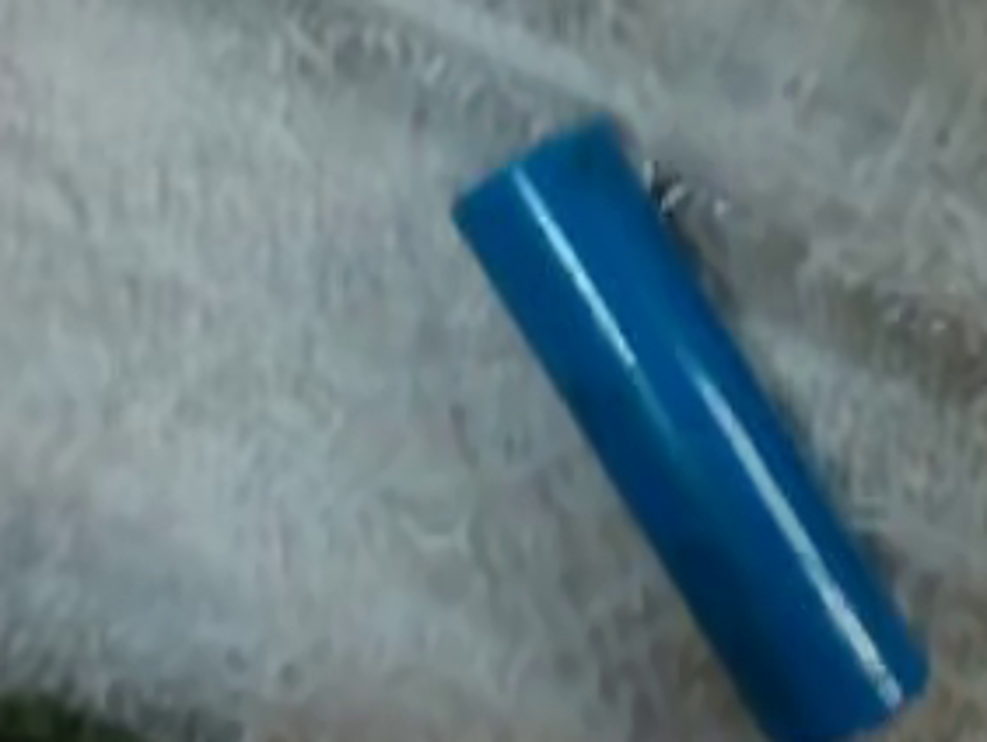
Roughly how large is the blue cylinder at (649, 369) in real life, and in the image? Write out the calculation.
True size ≈ 6.4 cm
Edge pixels: (525, 158), (865, 734)
Size in pixels = sqrt((865 - 525)^2 + (734 - 158)^2) = 669 px
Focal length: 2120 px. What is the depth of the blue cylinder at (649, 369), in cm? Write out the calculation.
Depth = focal length * true size / size in pixels = 2120 * 6.4 / 669 = 20.3 cm
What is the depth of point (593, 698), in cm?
21.9
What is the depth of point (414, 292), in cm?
21.4
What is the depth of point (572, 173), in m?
0.20
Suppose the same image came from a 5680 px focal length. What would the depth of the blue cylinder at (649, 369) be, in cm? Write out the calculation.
Depth = focal length * true size / size in pixels = 5680 * 6.4 / 669 = 54.3 cm
